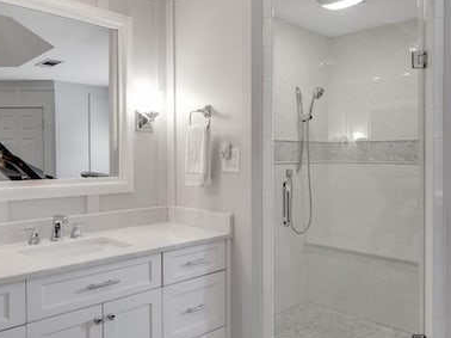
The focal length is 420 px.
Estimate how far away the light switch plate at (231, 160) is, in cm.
237.8
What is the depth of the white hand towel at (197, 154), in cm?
247.5
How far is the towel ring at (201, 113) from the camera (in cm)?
250.2
